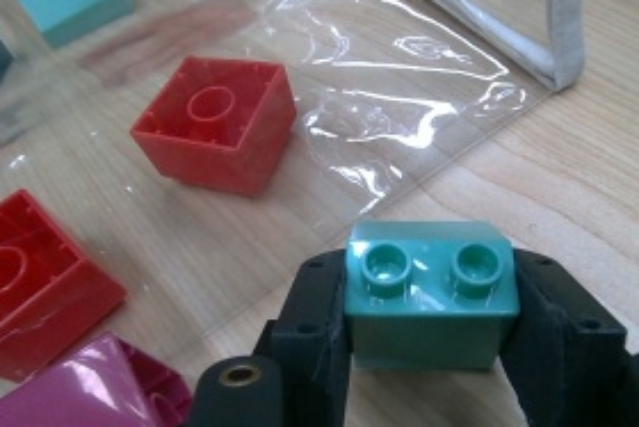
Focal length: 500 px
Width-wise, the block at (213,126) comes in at 3.7 cm.
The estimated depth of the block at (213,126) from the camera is 12.8 cm.
